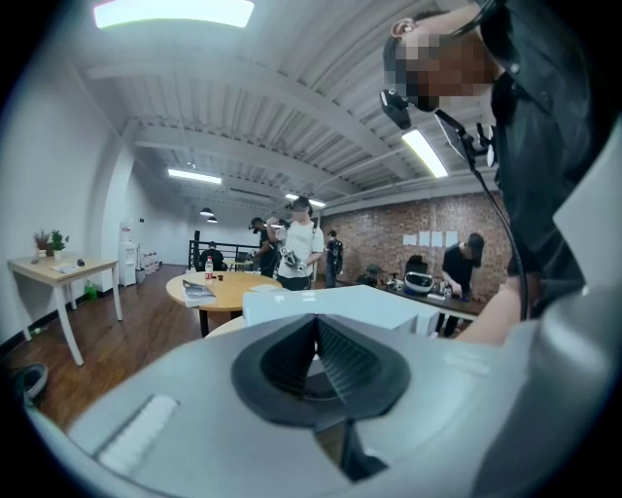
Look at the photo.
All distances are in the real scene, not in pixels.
the point at (236, 297) ↔ the point at (312, 110) distance: 2.0 meters
lens-to-point at (236, 297) distance: 0.9 meters
the point at (414, 146) distance to camera: 1.3 meters
